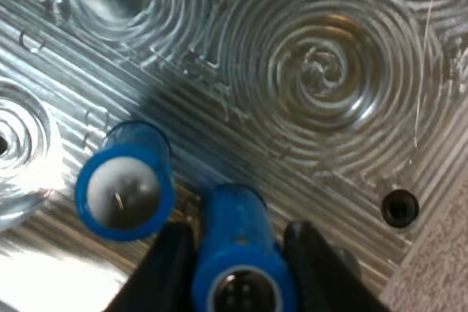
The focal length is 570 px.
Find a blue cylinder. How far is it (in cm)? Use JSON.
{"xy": [123, 189], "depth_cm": 10.6}
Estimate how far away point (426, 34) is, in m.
0.157
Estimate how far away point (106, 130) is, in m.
0.149
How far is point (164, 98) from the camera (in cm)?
15.1
